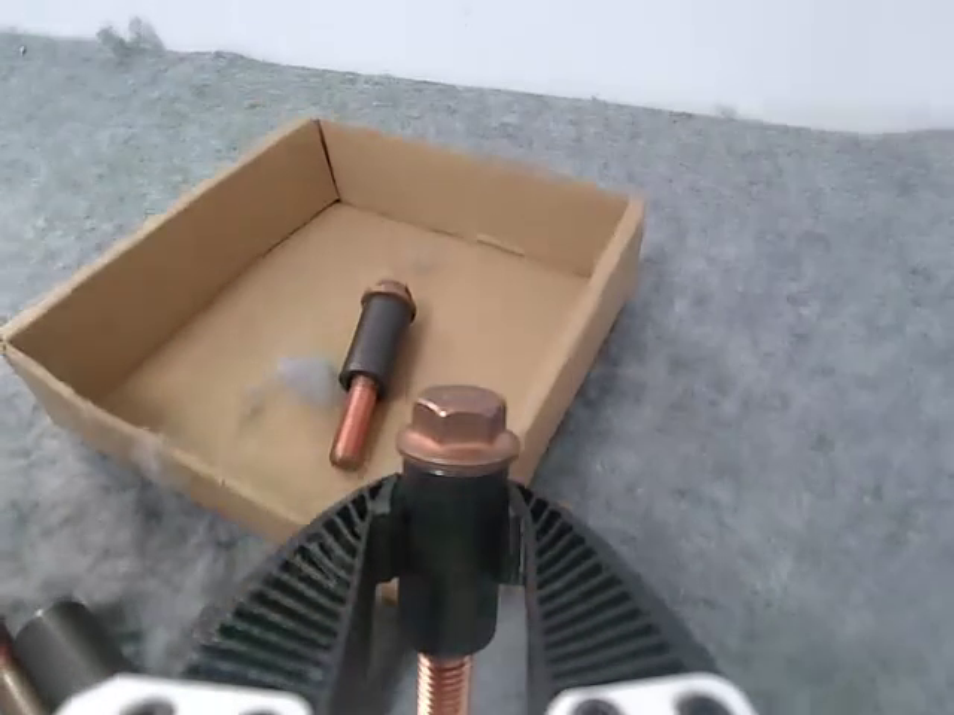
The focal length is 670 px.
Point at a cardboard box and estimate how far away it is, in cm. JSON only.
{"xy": [143, 353], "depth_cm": 24.0}
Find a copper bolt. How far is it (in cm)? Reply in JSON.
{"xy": [441, 681], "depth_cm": 12.0}
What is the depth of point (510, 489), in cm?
11.8
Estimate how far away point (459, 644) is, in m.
0.114
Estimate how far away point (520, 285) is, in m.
0.264
